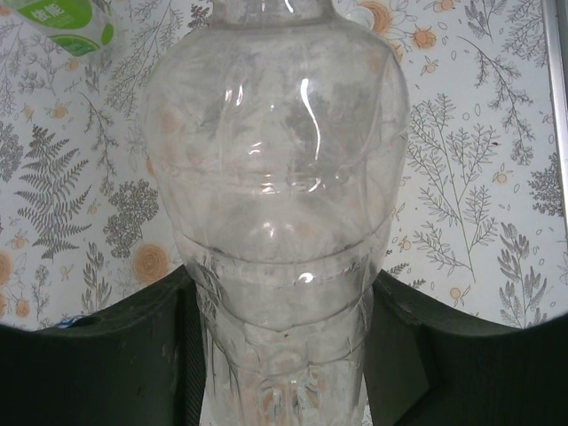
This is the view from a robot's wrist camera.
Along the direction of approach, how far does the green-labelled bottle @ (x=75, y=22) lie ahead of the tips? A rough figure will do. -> In the pointing direction, the distance still to close between the jaws and the green-labelled bottle @ (x=75, y=22) is 27 centimetres.
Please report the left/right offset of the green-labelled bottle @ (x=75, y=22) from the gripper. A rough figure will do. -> The left/right gap between the gripper fingers and the green-labelled bottle @ (x=75, y=22) measures 20 centimetres left.
